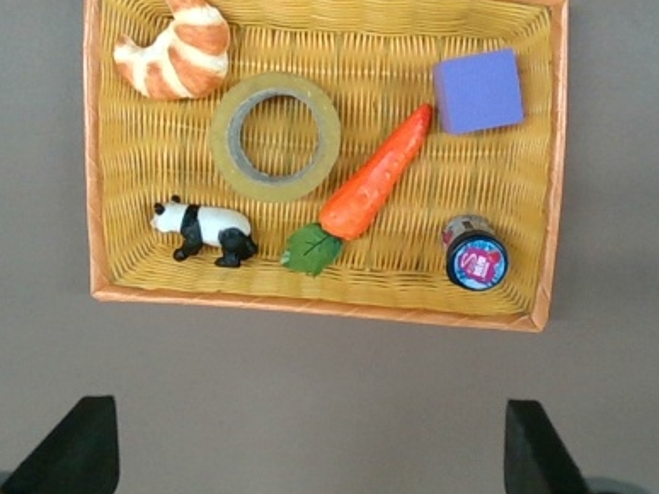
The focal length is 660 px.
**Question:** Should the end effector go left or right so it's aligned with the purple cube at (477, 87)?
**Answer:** Right, that's it.

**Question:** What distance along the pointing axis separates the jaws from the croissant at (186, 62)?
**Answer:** 406 millimeters forward.

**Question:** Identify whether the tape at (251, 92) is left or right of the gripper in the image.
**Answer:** For the tape at (251, 92), it's left.

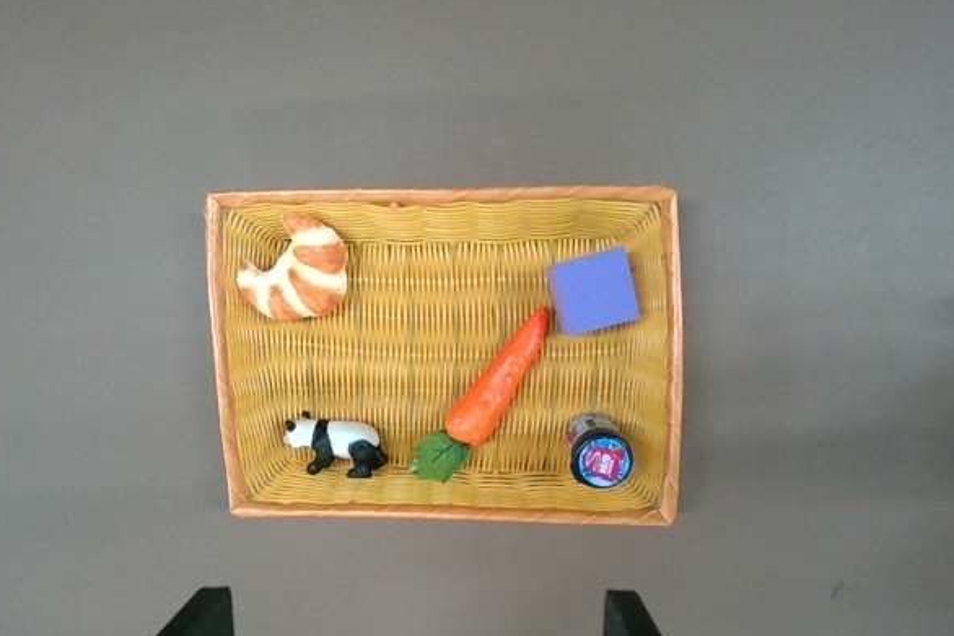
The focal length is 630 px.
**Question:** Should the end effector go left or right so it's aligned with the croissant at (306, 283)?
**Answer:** Left, that's it.

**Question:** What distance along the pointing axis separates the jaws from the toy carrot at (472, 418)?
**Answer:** 400 millimeters forward.

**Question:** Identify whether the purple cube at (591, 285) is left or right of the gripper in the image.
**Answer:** For the purple cube at (591, 285), it's right.

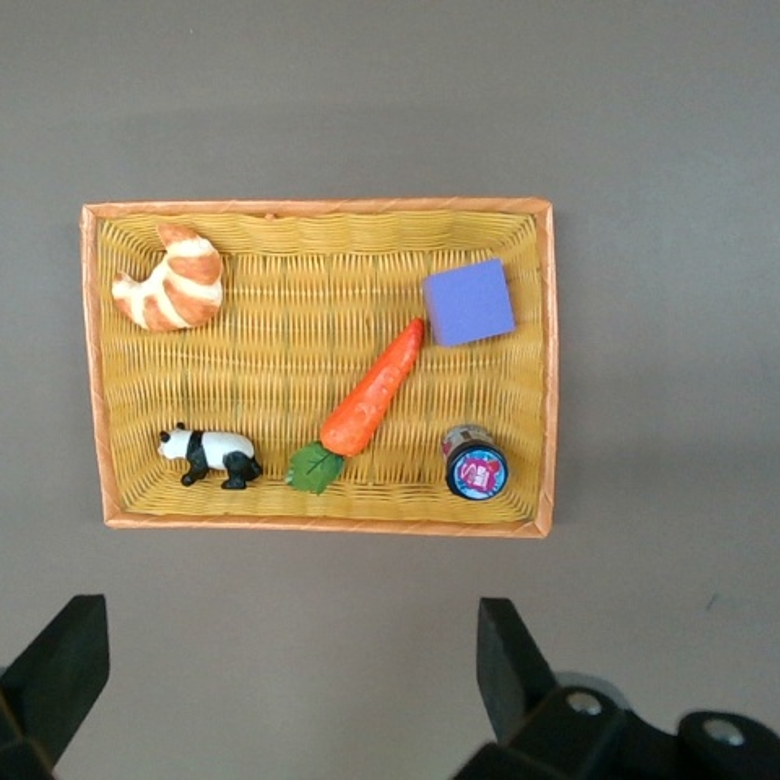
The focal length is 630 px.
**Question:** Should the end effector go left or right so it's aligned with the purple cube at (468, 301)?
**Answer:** Right, that's it.

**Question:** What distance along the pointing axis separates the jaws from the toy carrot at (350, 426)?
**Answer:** 397 millimeters forward.

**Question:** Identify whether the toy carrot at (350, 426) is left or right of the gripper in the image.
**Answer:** For the toy carrot at (350, 426), it's right.

